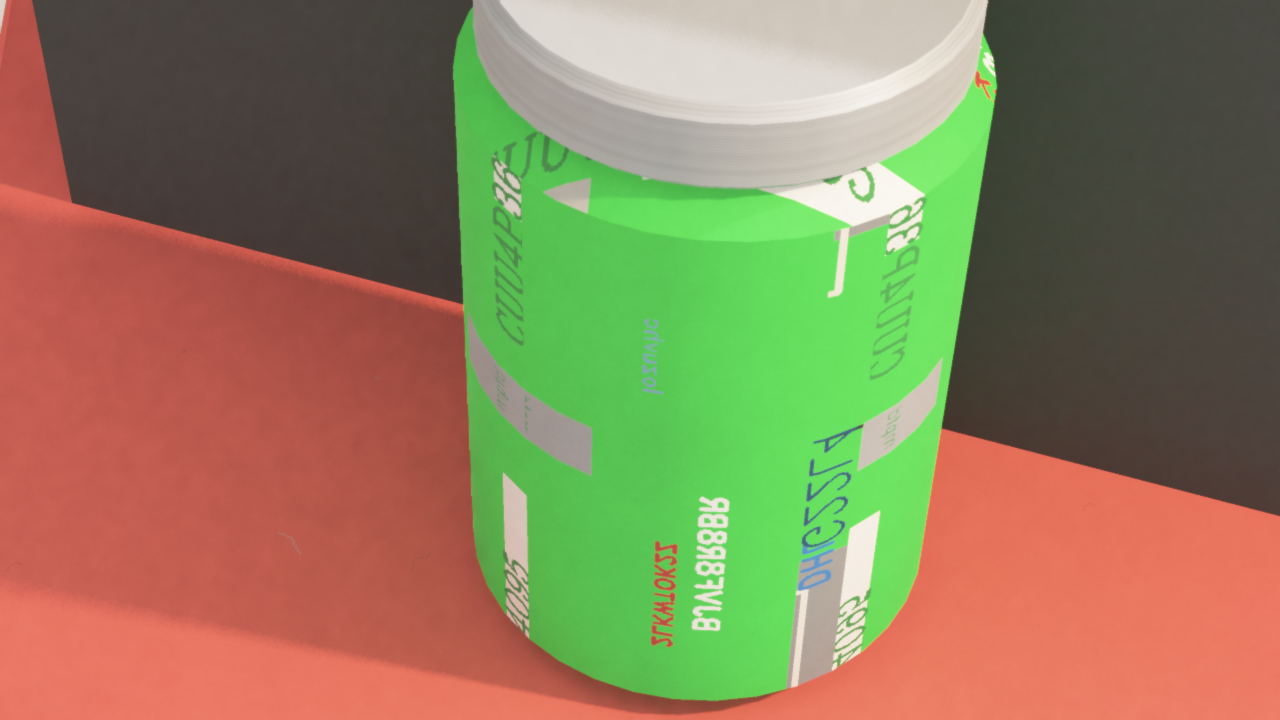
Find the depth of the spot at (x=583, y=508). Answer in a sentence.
The spot at (x=583, y=508) appears at a camera distance of 36.5 cm.
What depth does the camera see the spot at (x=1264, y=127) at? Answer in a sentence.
Relative to the camera, the spot at (x=1264, y=127) sits at a depth of 37.6 cm.
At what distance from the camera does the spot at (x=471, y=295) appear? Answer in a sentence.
The z-distance from the camera to the spot at (x=471, y=295) is 36.3 cm.
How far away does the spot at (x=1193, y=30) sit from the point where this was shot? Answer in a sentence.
The depth of the spot at (x=1193, y=30) is 36.8 cm.
